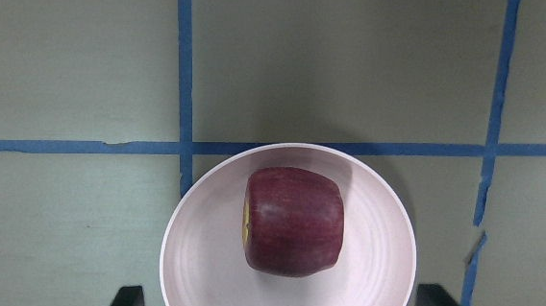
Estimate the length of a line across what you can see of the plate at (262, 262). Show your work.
Physical size ≈ 19.7 cm
Edge pixels: (160, 262), (415, 262)
Size in the image = 415 - 160 = 255 px
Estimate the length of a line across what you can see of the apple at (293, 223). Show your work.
Physical size ≈ 7.3 cm
Edge pixels: (293, 167), (293, 276)
Size in the image = 276 - 167 = 109 px
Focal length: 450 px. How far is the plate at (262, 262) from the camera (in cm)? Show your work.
Depth = focal length × physical size / size in the image = 450 × 19.7 / 255 = 34.8 cm
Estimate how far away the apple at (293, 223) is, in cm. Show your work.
Depth = focal length × physical size / size in the image = 450 × 7.3 / 109 = 30.1 cm
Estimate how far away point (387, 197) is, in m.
0.33
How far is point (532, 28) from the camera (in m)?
0.33
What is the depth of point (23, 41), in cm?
32.2
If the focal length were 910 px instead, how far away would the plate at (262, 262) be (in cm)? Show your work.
Depth = focal length × physical size / size in the image = 910 × 19.7 / 255 = 70.3 cm
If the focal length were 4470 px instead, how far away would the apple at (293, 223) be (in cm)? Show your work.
Depth = focal length × physical size / size in the image = 4470 × 7.3 / 109 = 299.4 cm
